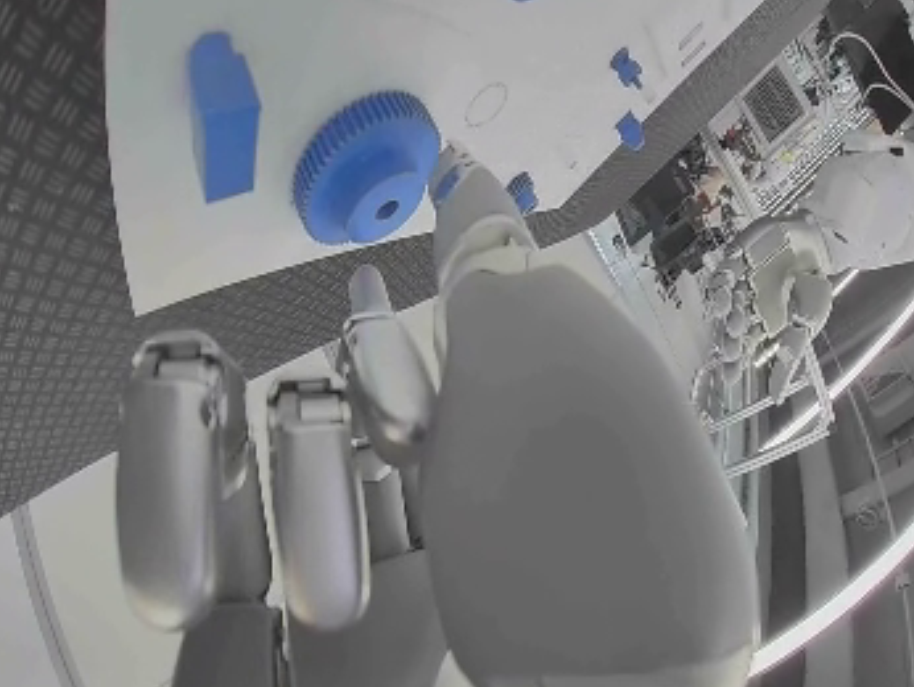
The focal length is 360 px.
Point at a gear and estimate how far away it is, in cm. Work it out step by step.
Position in the image: (365, 165)
Edges: (306, 232), (427, 111)
Apparent span = √((427 - 306)² + (232 - 111)²) = 171 px
Actual span ≈ 5.7 cm
Depth = focal length × actual span / apparent span = 360 × 5.7 / 171 = 12.0 cm
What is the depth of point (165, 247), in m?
0.09
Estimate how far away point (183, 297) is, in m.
0.11
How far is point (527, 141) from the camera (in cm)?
21.1
